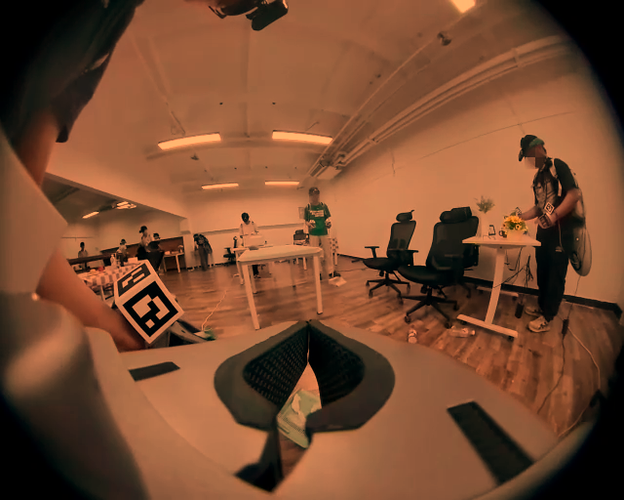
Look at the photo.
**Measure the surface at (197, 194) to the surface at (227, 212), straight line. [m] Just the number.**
1.44

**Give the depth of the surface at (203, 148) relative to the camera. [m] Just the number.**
2.68

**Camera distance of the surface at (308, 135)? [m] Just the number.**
2.40

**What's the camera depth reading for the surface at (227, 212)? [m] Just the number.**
5.10

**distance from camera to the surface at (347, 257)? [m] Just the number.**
4.80

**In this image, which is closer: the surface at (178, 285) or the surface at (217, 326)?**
surface at (217, 326)

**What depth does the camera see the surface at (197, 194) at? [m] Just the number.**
4.63

